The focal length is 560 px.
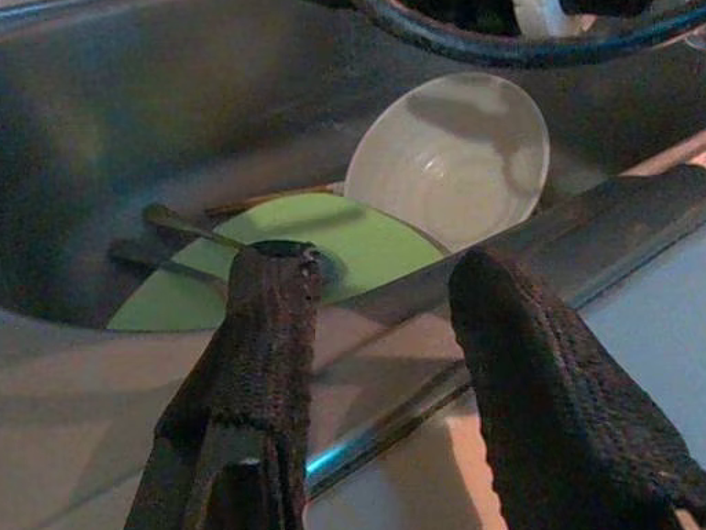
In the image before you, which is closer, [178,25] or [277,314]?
[277,314]

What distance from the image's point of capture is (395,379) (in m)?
0.120

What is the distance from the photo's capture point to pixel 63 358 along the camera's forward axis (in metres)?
0.130

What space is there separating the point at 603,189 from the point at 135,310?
12.06 inches

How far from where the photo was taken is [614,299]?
6.22 inches

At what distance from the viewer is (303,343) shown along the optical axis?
3.05 inches

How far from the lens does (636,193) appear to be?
0.593 feet

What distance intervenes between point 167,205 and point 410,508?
398mm

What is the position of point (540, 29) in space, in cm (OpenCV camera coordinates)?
(5.2, -6.5, 15.3)

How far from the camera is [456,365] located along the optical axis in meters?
0.122

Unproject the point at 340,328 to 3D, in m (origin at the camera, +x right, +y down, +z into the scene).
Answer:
(-0.003, 0.015, 0.133)

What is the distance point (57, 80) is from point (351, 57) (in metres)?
0.259

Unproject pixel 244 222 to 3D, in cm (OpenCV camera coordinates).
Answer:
(-8.7, -3.3, 44.4)

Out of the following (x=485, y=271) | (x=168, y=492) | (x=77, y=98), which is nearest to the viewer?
(x=168, y=492)

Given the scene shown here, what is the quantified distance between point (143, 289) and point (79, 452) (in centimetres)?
30.1

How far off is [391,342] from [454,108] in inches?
14.01

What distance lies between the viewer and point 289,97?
0.507 m

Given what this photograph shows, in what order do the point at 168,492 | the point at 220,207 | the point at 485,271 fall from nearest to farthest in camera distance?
the point at 168,492 → the point at 485,271 → the point at 220,207

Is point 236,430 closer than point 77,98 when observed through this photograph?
Yes

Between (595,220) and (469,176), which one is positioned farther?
(469,176)

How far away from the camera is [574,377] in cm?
6.8

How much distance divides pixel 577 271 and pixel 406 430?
67 mm

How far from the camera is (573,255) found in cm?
15.6
